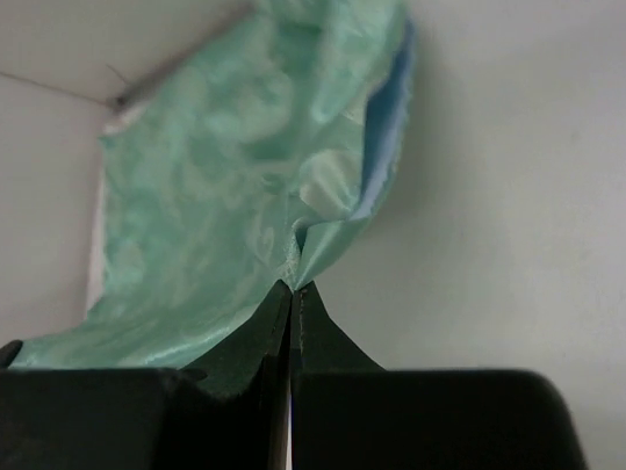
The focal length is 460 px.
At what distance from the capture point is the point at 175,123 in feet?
1.64

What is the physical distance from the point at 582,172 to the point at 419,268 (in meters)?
0.10

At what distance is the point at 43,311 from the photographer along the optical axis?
2.142 ft

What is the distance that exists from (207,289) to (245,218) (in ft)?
0.24

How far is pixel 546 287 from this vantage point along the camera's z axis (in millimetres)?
229

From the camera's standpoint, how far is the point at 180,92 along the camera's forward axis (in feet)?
1.64

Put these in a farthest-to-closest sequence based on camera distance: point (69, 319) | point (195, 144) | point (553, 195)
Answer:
point (69, 319) → point (195, 144) → point (553, 195)

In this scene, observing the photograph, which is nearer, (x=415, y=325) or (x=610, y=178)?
(x=610, y=178)

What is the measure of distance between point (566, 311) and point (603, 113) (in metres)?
0.10

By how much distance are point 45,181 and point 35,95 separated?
0.13 meters

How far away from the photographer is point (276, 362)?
0.08m

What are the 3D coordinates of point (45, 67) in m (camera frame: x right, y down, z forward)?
(-0.353, -0.221, 0.598)

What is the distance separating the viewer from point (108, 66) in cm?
58.9

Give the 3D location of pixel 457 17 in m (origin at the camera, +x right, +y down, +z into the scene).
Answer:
(0.089, -0.134, 0.280)

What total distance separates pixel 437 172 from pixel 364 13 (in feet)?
0.33

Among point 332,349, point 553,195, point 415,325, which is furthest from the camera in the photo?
point 415,325

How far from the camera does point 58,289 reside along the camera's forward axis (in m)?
0.67

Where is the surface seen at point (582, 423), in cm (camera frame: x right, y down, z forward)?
(12.4, 8.7, 21.1)

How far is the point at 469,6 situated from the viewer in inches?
10.82

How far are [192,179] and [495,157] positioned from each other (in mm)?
306

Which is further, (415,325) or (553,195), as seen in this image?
(415,325)

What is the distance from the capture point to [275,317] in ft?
0.35

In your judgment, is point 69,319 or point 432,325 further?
point 69,319
